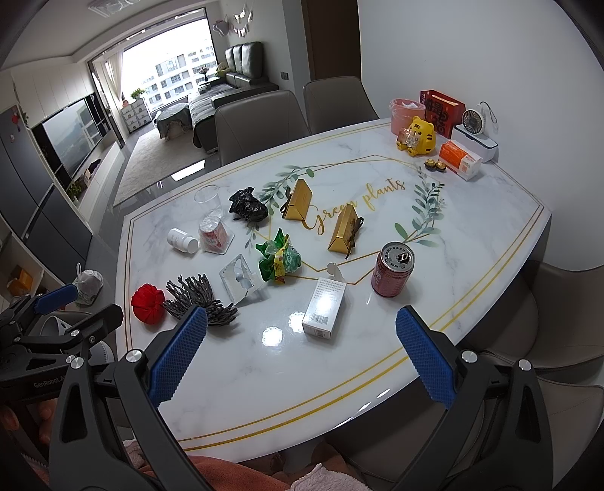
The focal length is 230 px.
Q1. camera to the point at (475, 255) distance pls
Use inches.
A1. 16.8in or so.

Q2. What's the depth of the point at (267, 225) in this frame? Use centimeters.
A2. It's 54.7cm away.

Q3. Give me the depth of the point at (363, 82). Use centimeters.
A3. Depth: 113.1cm.

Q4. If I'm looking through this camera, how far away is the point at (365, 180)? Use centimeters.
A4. Somewhere near 61.7cm.

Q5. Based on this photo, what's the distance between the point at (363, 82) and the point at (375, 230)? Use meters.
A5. Best guess: 1.157m.

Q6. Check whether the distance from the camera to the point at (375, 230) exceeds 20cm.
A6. yes

